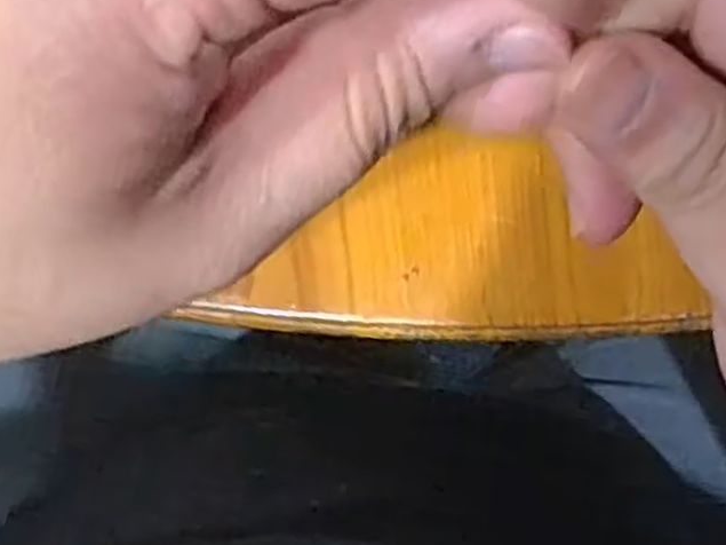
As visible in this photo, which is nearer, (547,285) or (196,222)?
(196,222)

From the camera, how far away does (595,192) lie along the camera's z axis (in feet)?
0.56

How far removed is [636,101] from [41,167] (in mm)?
86

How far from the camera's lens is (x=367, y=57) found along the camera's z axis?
132 mm

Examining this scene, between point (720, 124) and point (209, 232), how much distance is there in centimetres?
8.2

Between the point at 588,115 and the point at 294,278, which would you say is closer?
the point at 588,115

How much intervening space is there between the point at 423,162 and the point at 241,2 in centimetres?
19.7

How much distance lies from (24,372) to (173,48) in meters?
0.39

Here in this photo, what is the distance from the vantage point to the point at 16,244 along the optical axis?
0.377ft

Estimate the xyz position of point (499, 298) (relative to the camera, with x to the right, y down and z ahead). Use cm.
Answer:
(4.4, 0.8, 28.6)

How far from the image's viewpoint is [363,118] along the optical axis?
0.438 feet

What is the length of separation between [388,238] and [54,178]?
188 mm

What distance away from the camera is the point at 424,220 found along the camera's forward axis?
29.0cm

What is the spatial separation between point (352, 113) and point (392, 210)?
158 mm

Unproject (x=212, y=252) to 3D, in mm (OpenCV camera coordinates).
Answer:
(-20, -2, 133)

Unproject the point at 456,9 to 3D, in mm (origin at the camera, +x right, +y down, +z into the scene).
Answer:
(14, -37, 131)

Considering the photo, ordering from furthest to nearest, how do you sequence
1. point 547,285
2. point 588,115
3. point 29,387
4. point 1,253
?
1. point 29,387
2. point 547,285
3. point 588,115
4. point 1,253

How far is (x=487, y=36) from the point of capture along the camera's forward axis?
0.13m

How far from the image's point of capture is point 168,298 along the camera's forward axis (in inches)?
5.28

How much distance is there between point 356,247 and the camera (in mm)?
291

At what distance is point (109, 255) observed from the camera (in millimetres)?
122

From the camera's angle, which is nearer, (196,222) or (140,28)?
(140,28)

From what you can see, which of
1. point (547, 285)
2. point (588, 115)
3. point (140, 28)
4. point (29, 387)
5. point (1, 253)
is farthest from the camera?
point (29, 387)
